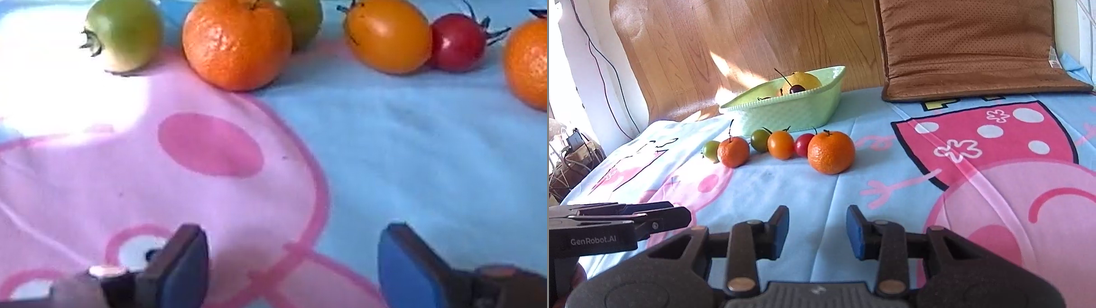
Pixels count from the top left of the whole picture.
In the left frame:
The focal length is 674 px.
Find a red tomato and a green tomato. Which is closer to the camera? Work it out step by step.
Red tomato: pixel (458, 41), depth ≈ 27.5 cm
Green tomato: pixel (125, 32), depth ≈ 23.3 cm
Comparison: 23.3 < 27.5
Answer: green tomato
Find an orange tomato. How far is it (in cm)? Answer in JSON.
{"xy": [385, 32], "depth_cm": 26.3}
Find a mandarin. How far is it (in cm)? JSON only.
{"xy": [237, 38], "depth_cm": 23.3}
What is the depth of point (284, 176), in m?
0.207
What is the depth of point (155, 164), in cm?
20.2
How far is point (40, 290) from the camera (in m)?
0.153
